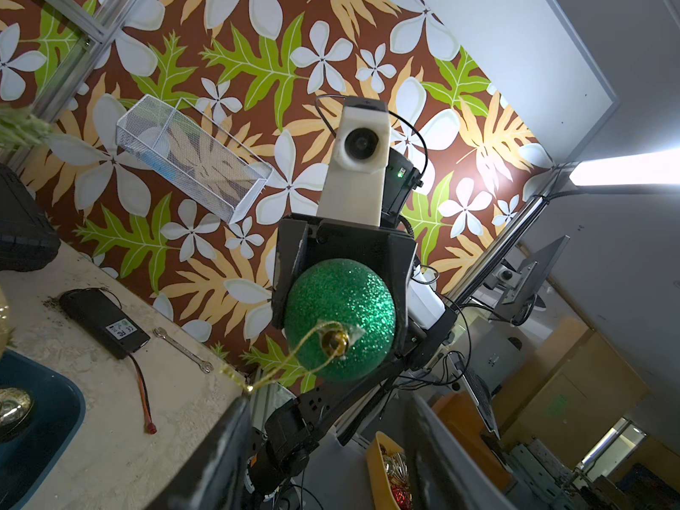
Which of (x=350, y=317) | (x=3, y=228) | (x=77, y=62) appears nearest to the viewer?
(x=350, y=317)

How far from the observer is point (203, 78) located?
64.8 cm

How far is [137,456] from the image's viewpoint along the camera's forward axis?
397 mm

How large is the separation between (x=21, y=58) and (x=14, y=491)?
26.70 inches

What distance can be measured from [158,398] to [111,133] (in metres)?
0.571

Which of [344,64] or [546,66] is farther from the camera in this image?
[546,66]

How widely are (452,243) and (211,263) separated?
64.9cm

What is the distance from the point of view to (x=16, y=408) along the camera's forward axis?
29.3 centimetres

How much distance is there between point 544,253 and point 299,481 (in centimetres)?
75.3

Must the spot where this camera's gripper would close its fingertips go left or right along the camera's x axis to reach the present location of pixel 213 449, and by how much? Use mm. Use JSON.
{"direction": "left", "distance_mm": 27}

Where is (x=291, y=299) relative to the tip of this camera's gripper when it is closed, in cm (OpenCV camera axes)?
(-1.9, -2.9, 4.2)

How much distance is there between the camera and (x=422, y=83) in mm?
711

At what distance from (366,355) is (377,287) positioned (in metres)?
0.030

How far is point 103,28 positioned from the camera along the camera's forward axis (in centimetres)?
58.5

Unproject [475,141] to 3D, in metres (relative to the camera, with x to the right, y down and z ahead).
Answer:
(0.350, -0.275, 0.755)

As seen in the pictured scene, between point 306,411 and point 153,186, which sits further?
point 153,186

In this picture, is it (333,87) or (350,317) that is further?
(333,87)

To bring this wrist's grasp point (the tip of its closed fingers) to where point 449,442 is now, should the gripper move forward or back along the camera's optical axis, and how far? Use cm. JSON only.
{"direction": "back", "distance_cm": 2.2}

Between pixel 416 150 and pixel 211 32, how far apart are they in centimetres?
54.8

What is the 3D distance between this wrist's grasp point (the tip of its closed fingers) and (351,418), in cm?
80.3

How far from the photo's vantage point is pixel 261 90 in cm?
66.7

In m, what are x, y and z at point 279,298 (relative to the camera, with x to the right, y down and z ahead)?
(-0.031, 0.020, 0.143)

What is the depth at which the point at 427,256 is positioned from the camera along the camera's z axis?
79.5cm

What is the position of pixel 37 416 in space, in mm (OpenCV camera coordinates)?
(-361, 180, 325)

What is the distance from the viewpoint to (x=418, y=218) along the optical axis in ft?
2.533

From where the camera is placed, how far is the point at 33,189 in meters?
0.643

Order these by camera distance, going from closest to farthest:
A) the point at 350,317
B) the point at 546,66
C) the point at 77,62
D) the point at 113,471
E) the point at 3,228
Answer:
the point at 350,317
the point at 113,471
the point at 3,228
the point at 77,62
the point at 546,66
